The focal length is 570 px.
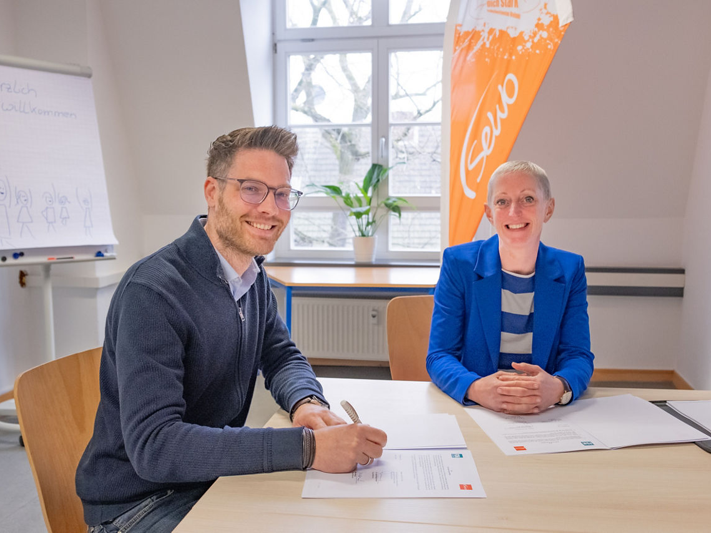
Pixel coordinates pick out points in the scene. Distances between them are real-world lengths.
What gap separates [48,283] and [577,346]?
2.55 meters

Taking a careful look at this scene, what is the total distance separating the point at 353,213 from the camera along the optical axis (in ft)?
13.3

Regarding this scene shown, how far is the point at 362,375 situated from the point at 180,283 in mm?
3023

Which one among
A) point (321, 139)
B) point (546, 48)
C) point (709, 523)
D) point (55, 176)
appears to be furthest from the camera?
point (321, 139)

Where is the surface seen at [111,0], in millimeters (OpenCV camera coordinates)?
(-1478, -1609, 3414)

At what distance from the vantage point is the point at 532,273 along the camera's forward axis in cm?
159

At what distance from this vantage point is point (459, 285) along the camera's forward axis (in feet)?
5.25

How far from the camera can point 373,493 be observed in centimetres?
89

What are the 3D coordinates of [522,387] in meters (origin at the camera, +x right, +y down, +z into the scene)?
(0.36, 0.26, 1.25)

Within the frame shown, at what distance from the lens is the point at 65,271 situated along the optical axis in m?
3.45

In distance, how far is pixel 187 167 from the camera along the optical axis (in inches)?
157

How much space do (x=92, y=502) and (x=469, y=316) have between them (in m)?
1.03

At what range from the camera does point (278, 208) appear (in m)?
1.25

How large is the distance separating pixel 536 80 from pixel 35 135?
2312mm

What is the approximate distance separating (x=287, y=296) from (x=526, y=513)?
2.65 metres

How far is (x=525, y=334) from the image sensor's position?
1.57 m

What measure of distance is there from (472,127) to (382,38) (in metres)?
2.06

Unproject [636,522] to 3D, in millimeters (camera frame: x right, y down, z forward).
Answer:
(399, 363, 824)

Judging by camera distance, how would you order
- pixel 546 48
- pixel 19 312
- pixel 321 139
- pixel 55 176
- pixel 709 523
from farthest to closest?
1. pixel 321 139
2. pixel 19 312
3. pixel 55 176
4. pixel 546 48
5. pixel 709 523

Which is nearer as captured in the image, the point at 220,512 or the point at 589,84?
the point at 220,512

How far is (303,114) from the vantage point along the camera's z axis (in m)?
4.34

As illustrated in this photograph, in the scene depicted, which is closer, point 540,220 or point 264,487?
point 264,487

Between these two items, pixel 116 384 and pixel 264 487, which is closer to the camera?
pixel 264 487
